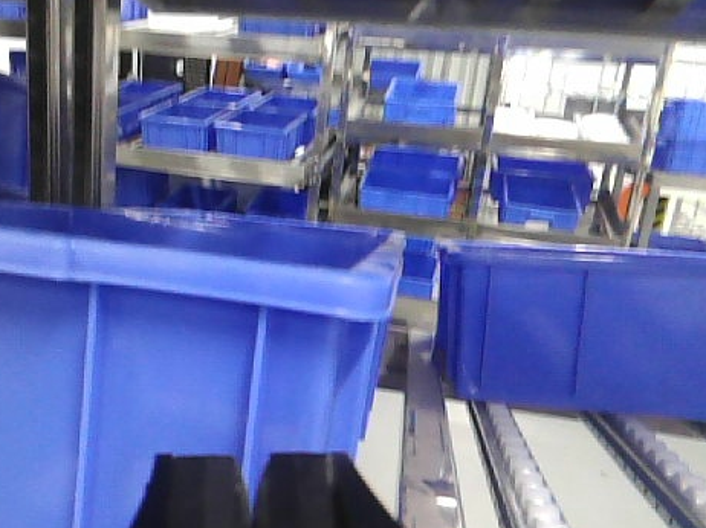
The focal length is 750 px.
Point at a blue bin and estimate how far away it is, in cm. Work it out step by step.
Position in the image: (540, 331)
Opposite edges: (584, 409), (591, 249)
Size in pixels = √((591 - 584)² + (409 - 249)²) = 160 px
Actual size ≈ 17.6 cm
Distance from the camera = focal length × actual size / size in pixels = 750 × 17.6 / 160 = 82.5 cm
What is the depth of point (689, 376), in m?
0.803
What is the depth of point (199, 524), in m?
0.096
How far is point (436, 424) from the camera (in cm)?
67.9
